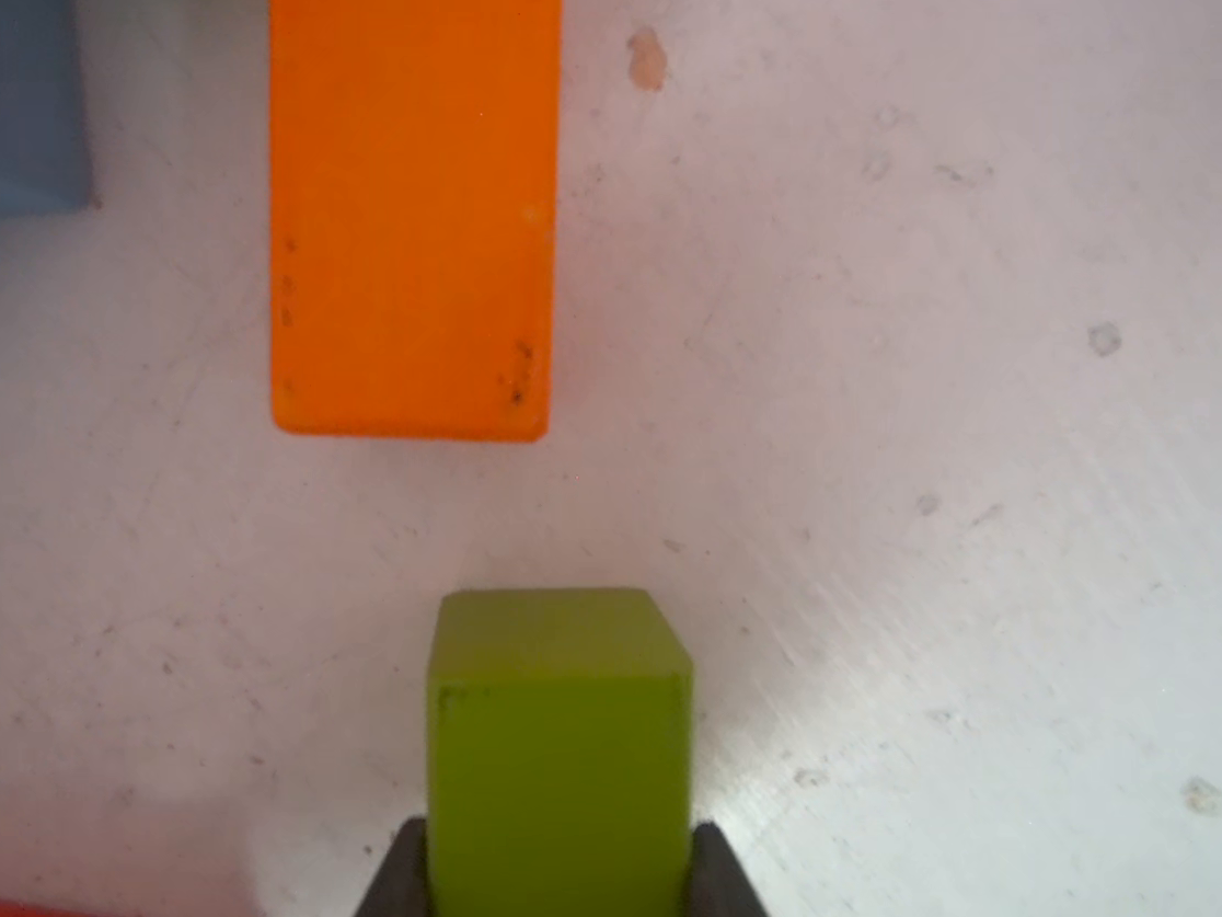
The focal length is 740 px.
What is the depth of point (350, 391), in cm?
7.5
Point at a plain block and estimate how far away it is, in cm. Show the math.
Location: (555, 671)
Edges: (428, 853), (689, 853)
Span in the image = 689 − 428 = 261 px
Physical span ≈ 2.7 cm
Depth = focal length × physical span / span in the image = 740 × 2.7 / 261 = 7.7 cm
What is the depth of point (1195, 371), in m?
0.106
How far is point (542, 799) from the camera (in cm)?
7.6
